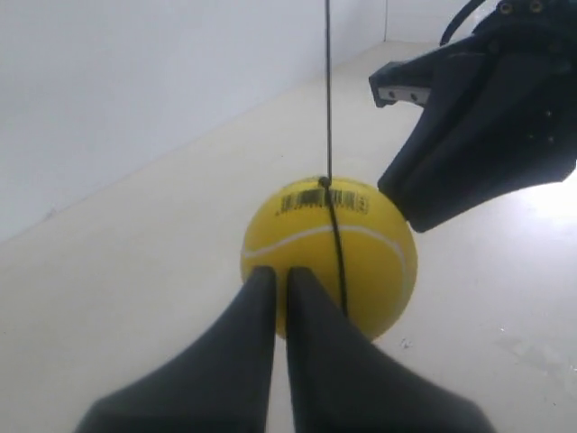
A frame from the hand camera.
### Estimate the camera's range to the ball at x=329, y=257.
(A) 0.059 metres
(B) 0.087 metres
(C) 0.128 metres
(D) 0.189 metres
C

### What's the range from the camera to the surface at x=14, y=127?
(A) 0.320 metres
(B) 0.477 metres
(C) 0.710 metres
B

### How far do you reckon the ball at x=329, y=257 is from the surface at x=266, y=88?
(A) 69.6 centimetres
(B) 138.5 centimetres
A

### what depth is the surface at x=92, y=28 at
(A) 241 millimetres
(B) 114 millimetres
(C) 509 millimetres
C

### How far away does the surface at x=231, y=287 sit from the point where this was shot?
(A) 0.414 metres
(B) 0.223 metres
A

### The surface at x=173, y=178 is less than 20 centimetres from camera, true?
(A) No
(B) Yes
A

